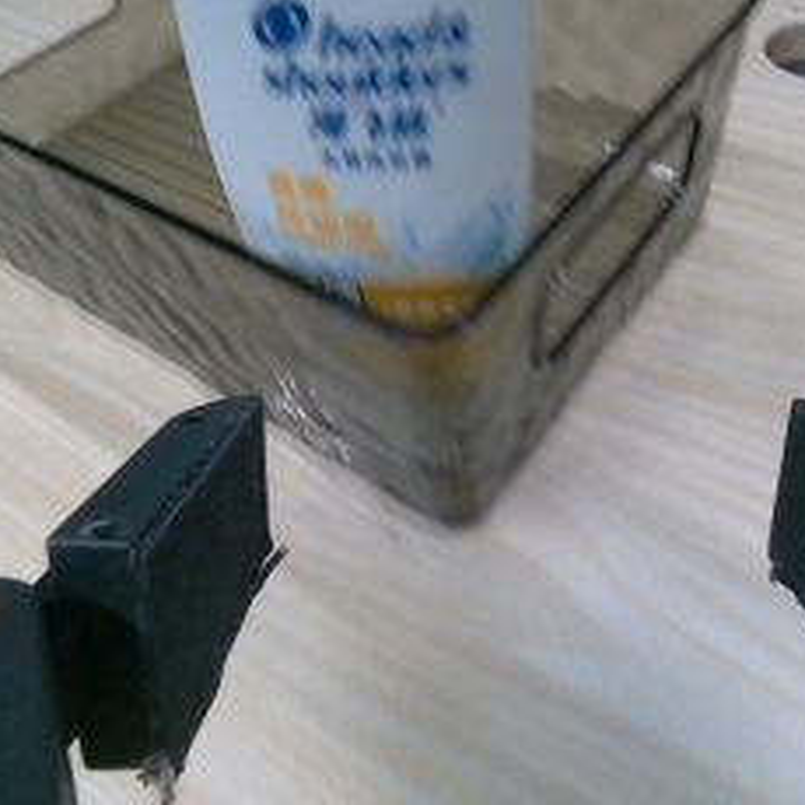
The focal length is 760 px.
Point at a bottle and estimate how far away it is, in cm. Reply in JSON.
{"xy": [358, 61], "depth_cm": 12.5}
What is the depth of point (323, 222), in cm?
14.7
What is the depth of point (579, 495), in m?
0.201
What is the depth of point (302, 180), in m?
0.142
